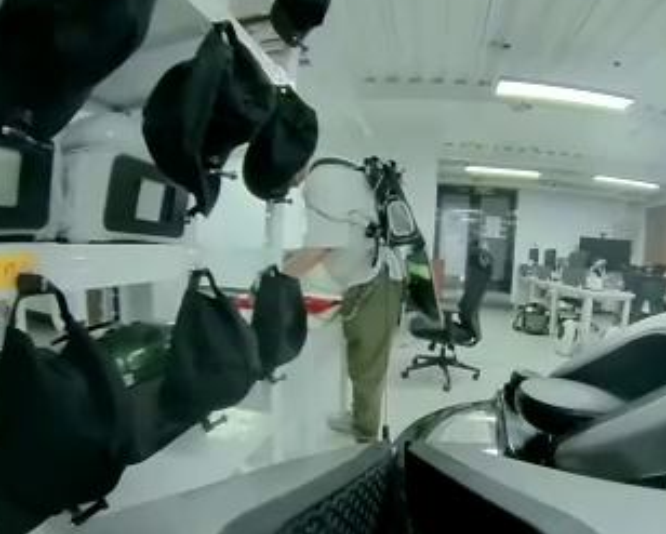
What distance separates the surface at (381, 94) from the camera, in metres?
About 3.242 metres
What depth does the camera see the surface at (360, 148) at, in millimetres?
About 4378 millimetres
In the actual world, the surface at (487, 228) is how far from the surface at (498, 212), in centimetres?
About 27.2 centimetres
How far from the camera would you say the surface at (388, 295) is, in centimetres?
About 133.9 centimetres
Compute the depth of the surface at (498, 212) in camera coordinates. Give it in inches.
About 165.1 inches
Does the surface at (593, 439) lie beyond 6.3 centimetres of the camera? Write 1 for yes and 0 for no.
1
